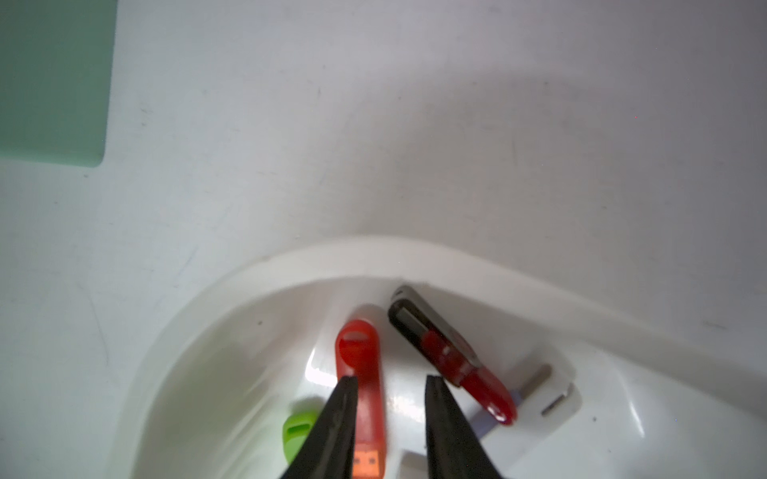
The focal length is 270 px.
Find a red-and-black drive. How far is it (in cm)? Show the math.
Location: (447, 353)
Endpoints: (392, 295), (515, 420)
Size in pixels = √((515 - 392)² + (420 - 295)²) = 175 px
Physical size ≈ 6.2 cm
Distance from the camera = focal length · physical size / size in pixels = 270 · 6.2 / 175 = 9.6 cm
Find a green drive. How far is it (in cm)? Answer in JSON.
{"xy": [297, 431], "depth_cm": 11.1}
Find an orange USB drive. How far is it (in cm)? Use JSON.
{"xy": [360, 357], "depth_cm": 10.4}
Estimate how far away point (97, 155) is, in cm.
10.7
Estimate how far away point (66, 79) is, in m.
0.094
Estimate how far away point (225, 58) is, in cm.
10.0
